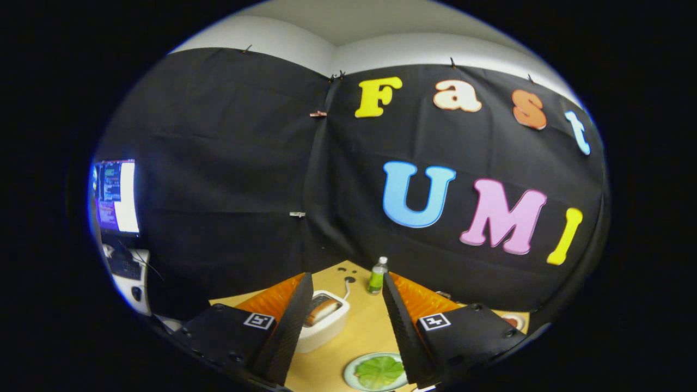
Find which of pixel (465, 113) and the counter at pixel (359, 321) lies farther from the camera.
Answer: pixel (465, 113)
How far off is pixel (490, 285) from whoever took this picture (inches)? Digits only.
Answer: 21.0
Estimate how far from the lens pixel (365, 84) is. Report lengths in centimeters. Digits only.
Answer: 91.1
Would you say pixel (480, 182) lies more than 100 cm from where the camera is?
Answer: Nope
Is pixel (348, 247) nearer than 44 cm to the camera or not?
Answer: Nope
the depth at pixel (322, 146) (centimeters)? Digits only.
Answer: 108.0
